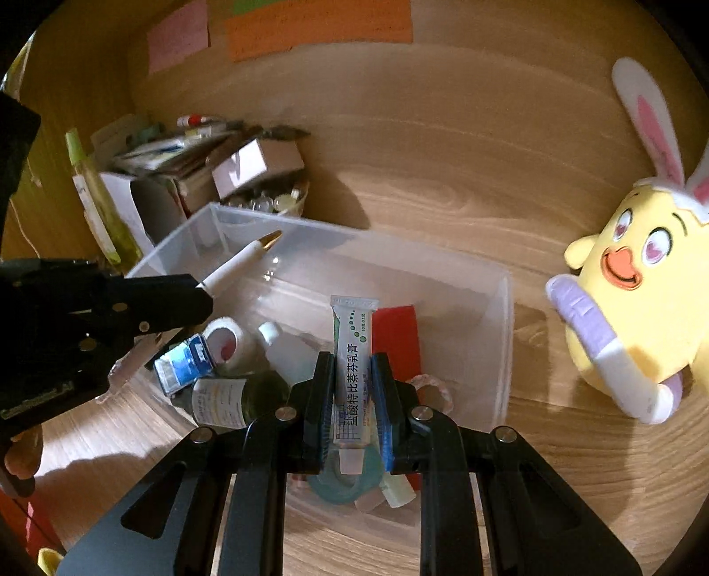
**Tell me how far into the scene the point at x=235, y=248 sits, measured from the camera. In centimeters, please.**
25.4 centimeters, roughly.

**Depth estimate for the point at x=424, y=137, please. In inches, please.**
Depth: 8.5 inches.

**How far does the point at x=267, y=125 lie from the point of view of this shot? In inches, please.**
Looks like 10.4 inches.

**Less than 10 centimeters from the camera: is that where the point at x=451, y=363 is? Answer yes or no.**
No.

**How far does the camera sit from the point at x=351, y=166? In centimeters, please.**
26.8 centimeters or so.

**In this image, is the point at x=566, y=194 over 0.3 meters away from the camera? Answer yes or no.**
No.

